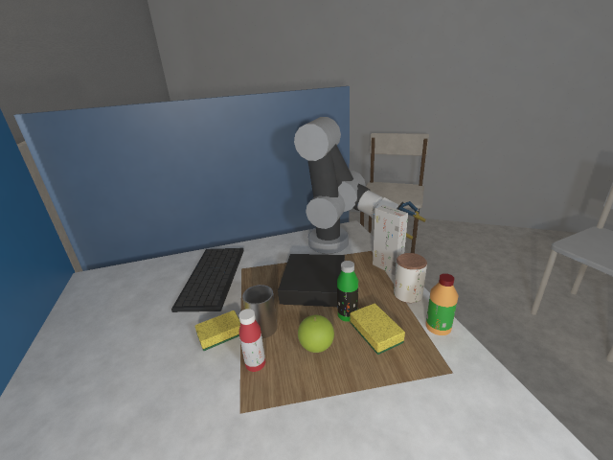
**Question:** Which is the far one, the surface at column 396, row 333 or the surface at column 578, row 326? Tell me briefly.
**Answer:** Looks like the surface at column 578, row 326.

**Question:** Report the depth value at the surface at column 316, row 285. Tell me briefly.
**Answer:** Approximately 33.9 inches.

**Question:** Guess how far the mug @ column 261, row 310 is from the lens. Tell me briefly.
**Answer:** 28.7 inches.

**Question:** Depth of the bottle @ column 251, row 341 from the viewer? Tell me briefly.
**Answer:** Somewhere near 25.5 inches.

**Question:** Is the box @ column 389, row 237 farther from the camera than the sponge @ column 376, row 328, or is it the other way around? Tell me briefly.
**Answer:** The more distant is the box.

